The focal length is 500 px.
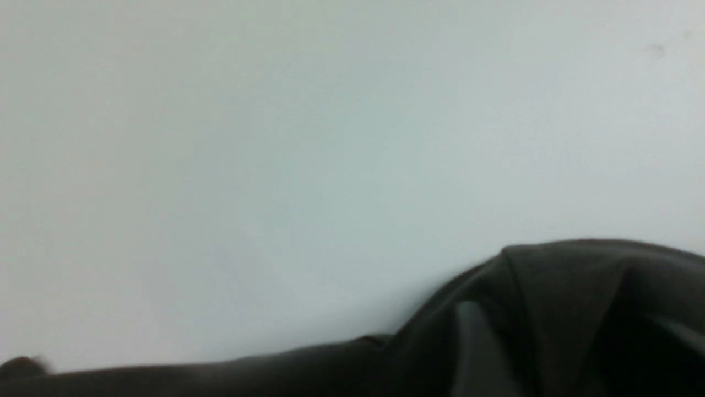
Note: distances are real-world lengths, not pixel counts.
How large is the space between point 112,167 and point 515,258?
13.4 centimetres

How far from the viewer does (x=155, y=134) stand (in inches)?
6.64

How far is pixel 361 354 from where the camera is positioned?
0.150m

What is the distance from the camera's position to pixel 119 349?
17.2cm

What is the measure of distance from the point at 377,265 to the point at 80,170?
0.107m

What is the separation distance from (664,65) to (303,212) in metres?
0.113

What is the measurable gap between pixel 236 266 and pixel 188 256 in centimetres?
1.7

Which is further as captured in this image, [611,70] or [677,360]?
[611,70]

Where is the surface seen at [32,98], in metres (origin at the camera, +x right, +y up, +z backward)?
(-0.116, 0.039, -0.177)

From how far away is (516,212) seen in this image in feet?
0.485

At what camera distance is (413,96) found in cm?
15.4

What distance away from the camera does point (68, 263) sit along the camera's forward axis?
17.6 centimetres

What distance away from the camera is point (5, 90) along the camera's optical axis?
178mm

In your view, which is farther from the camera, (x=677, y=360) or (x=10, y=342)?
(x=10, y=342)

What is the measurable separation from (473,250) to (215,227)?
0.084 metres

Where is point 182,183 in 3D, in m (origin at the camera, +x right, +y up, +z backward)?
(-0.059, 0.008, -0.165)

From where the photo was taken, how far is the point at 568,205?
144 mm

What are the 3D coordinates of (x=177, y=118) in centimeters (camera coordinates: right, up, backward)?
(-6.2, 3.0, -16.8)

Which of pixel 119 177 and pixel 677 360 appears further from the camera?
pixel 119 177

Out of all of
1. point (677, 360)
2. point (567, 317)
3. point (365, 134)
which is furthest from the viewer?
point (365, 134)

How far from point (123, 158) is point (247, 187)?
45mm

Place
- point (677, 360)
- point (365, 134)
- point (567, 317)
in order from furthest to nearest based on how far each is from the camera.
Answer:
point (365, 134), point (567, 317), point (677, 360)

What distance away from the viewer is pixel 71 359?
0.175m
